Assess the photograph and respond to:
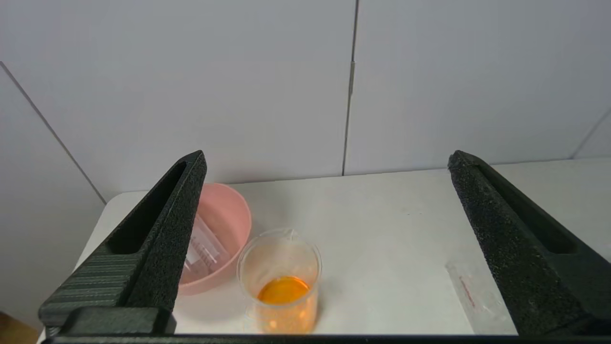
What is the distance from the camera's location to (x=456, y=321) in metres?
0.350

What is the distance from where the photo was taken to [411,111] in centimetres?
44.1

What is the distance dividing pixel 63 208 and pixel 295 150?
40.4cm

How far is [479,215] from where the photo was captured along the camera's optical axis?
9.9 centimetres

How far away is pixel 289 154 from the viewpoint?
1.581ft

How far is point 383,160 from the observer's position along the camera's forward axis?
0.506 m

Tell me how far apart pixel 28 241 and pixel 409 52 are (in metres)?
0.728

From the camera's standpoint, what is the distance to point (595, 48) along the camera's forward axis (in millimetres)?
395

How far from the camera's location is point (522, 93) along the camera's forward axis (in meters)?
0.435

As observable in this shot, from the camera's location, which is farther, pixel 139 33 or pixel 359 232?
pixel 359 232

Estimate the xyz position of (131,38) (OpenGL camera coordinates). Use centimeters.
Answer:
(-18.8, 14.5, -33.8)

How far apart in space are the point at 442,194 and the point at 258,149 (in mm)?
296

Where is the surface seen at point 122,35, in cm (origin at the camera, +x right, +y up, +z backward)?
(-19.7, 14.7, -33.4)

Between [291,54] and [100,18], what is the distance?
20.6 centimetres

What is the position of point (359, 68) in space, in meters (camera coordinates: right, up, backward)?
(0.072, 0.127, -0.387)

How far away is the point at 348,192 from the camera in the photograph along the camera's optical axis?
494 mm

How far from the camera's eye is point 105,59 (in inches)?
13.80

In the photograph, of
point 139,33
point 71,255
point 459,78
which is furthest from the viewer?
point 71,255

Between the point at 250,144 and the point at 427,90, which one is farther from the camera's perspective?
the point at 250,144

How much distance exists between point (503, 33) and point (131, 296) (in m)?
0.457

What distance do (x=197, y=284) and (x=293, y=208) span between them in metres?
0.196

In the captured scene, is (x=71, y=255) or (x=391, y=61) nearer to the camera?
(x=391, y=61)

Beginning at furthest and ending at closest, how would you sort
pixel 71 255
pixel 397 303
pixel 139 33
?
pixel 71 255 > pixel 397 303 > pixel 139 33
